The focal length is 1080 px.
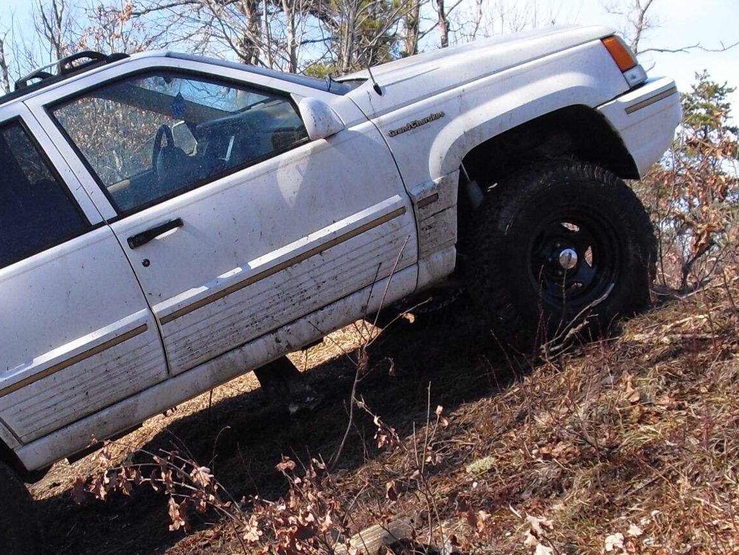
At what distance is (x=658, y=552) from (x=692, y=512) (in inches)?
18.6

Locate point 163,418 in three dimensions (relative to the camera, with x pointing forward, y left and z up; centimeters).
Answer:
(674, 131, -90)

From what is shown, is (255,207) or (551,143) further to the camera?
(551,143)

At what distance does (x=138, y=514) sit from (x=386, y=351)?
68.8 inches

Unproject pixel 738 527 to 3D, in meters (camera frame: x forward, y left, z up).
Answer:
(3.47, -1.11, -0.77)

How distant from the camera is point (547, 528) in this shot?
2.97 metres

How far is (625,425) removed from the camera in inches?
174

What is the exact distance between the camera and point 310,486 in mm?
3271

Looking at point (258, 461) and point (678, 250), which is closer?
point (258, 461)

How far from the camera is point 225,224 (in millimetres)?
4599

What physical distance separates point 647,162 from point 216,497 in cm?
277

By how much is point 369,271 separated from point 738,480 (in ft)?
5.85

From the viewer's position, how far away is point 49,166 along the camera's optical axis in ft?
14.7

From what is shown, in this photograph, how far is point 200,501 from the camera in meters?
4.38

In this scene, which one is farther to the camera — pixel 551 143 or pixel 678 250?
pixel 678 250

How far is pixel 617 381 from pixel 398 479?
101 centimetres

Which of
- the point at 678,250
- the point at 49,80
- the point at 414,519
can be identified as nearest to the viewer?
the point at 414,519

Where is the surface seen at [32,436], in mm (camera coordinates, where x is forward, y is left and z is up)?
(4263, 1382, -649)

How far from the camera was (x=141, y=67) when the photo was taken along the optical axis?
15.9 feet

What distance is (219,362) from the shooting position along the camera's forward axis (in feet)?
15.1

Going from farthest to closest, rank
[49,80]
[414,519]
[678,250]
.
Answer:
[678,250], [49,80], [414,519]

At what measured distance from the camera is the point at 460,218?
17.1ft

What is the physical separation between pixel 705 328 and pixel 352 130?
6.00 feet
